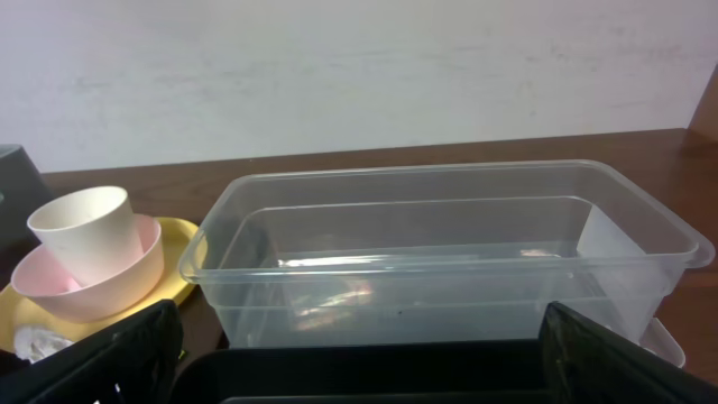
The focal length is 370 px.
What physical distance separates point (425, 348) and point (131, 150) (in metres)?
0.612

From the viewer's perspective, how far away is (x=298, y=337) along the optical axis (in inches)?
9.91

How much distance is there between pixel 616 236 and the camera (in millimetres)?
277

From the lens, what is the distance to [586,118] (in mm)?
625

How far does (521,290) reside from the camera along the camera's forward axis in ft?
0.733

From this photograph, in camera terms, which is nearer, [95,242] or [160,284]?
[95,242]

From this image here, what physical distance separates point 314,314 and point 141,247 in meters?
0.221

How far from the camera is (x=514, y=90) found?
1.960ft

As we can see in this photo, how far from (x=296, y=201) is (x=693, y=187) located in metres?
0.510

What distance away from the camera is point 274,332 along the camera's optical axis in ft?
0.828

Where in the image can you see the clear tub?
(450,258)

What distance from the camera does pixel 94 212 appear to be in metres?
0.337

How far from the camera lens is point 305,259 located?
375mm

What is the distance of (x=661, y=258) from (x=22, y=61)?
2.608ft

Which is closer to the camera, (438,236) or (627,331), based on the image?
(627,331)

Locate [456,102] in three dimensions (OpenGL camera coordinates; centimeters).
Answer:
(16.7, 16.2, -60.3)

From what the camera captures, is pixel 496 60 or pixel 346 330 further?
pixel 496 60

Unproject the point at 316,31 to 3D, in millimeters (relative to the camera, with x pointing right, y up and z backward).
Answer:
(-58, 252, -542)
